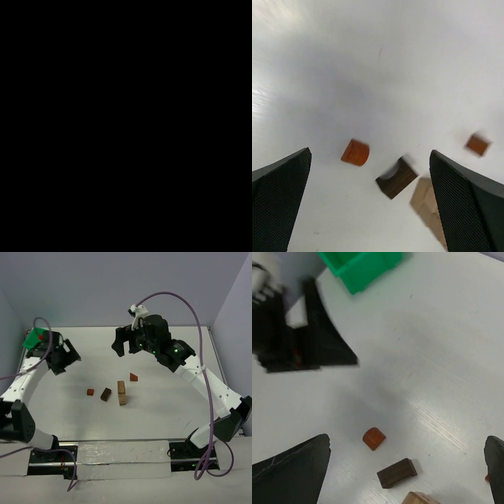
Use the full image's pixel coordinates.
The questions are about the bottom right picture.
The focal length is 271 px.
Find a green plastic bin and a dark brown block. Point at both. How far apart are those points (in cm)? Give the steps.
Green plastic bin: pixel (362, 262), depth ≈ 56.6 cm
Dark brown block: pixel (396, 472), depth ≈ 45.8 cm
Offset in the image plane ≈ 42.5 cm
Depth offset = 56.6 - 45.8 = 10.8 cm
Straight-line distance = sqrt(offset in the image plane^2 + depth offset^2) = sqrt(42.5^2 + 10.8^2) = 43.9 cm
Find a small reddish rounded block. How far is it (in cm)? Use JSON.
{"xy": [373, 438], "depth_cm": 50.5}
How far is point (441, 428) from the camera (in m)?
0.493
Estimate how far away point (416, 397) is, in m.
0.522
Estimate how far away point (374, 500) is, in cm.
48.2
